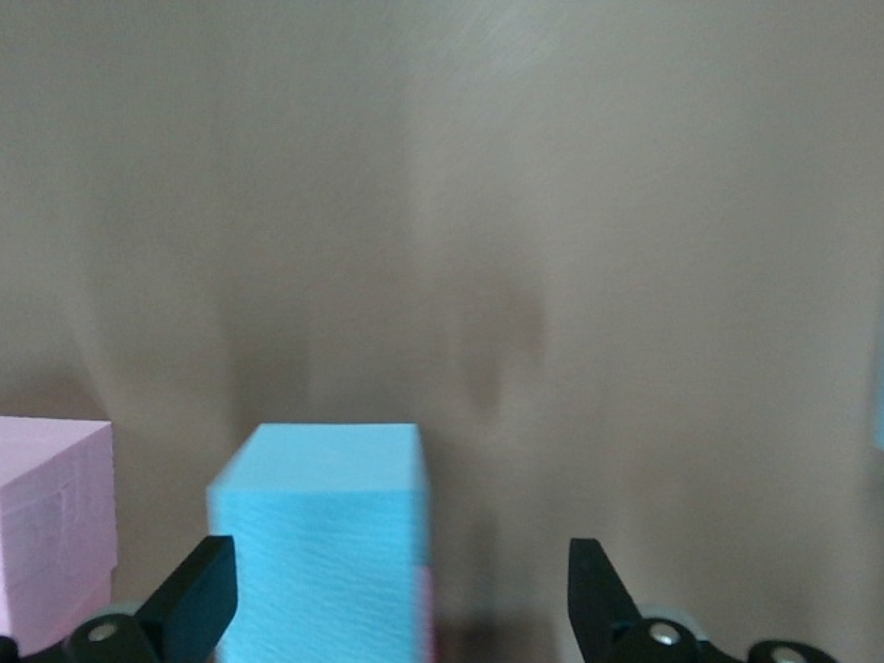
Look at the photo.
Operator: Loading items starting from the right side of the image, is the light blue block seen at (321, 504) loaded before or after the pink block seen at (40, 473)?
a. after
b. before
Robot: b
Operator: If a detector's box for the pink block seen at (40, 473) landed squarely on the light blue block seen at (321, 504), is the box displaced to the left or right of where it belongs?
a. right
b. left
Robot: a
